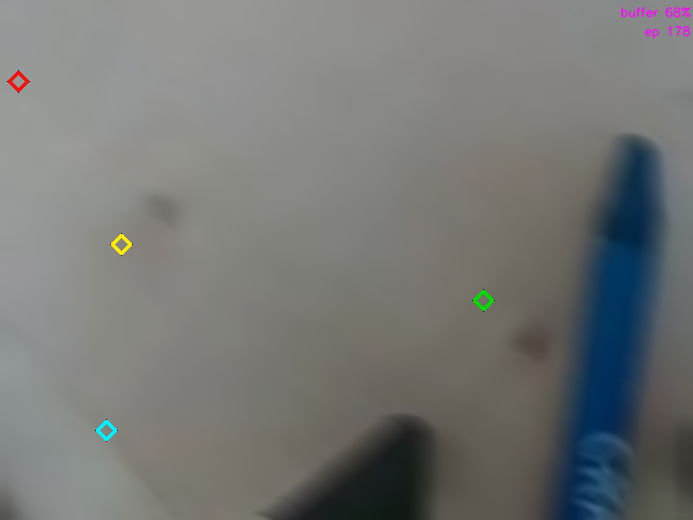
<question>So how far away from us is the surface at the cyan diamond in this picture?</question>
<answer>10.6cm.</answer>
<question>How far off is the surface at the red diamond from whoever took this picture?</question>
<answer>10.3cm.</answer>
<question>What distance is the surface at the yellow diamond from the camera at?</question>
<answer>10.4cm.</answer>
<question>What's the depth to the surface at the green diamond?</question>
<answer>9.7cm.</answer>
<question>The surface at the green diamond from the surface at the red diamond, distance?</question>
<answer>6.0cm.</answer>
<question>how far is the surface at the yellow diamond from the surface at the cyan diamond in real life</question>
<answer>2.3cm.</answer>
